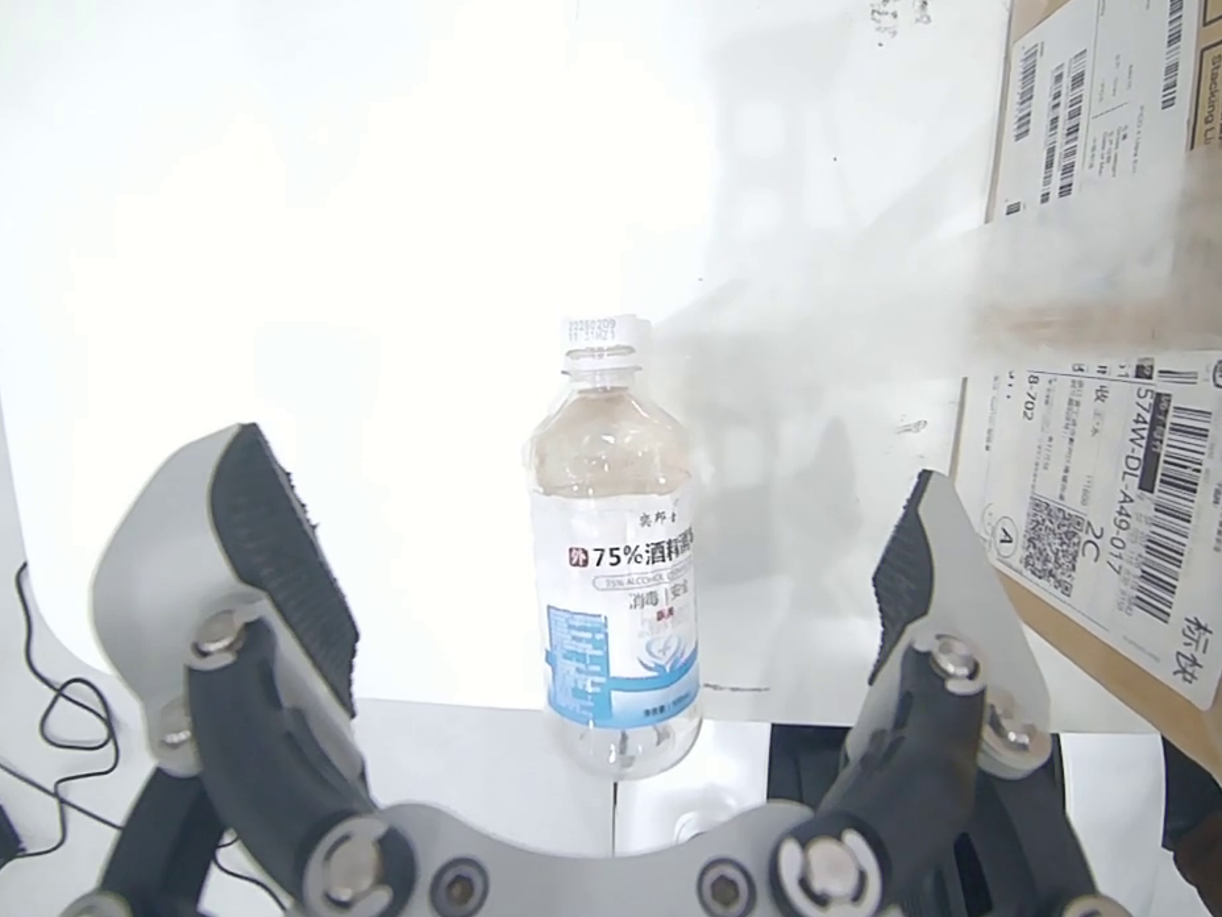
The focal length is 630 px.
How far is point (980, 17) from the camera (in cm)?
23.9
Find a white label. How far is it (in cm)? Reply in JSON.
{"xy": [614, 563], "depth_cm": 21.5}
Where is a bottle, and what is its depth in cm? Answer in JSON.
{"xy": [607, 461], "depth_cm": 21.4}
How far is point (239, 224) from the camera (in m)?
0.270
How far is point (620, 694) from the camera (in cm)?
22.2
